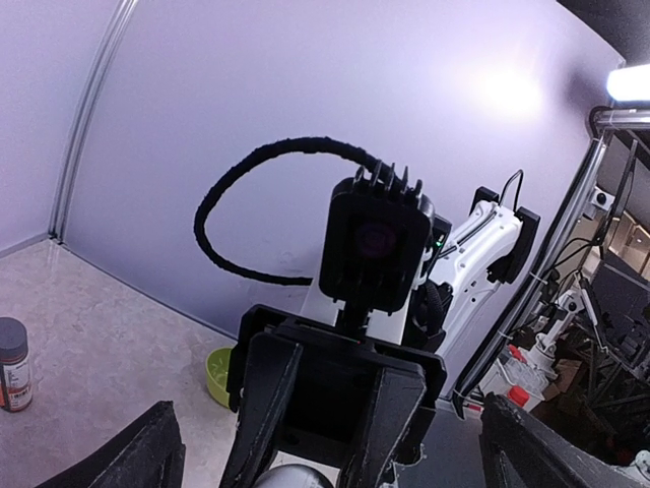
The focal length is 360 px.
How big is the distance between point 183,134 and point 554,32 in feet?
2.594

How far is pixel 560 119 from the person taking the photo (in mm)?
601

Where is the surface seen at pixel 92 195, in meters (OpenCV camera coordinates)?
(-0.518, -0.108, 0.676)

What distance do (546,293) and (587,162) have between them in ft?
0.992

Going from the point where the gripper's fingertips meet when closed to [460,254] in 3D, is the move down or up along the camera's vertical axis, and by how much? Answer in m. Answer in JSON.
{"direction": "up", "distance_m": 0.041}

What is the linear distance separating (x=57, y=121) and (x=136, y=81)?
0.185 m

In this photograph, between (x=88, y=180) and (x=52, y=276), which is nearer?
(x=52, y=276)

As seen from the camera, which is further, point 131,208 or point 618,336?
point 618,336

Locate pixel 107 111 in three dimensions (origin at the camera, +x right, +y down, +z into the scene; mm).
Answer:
(-464, -282, 627)

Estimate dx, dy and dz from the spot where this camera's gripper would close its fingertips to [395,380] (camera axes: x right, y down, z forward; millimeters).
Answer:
(26, 3, 40)

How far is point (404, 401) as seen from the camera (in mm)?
126

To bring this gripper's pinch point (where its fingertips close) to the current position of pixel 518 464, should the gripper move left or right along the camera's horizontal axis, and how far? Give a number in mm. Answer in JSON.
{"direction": "right", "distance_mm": 48}

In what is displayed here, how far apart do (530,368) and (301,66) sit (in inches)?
35.28

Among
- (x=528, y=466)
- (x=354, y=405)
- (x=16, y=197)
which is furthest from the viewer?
(x=16, y=197)

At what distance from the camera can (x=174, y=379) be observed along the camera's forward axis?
0.486 meters

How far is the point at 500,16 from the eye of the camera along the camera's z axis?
552 millimetres

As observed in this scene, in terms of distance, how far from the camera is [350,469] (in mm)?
104

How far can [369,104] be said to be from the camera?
2.014ft

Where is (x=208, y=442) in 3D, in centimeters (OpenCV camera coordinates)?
(-15.7, 26.3, 41.1)

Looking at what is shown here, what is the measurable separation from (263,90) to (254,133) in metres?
0.082

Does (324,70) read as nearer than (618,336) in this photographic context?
Yes

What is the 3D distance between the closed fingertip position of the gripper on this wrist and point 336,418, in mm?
63

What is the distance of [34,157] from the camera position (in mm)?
524

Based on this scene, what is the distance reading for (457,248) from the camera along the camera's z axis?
34.5 centimetres

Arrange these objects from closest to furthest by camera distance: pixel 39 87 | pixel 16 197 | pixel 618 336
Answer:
pixel 39 87 → pixel 16 197 → pixel 618 336

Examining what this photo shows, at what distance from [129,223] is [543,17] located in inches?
38.58

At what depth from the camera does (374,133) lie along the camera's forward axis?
0.628m
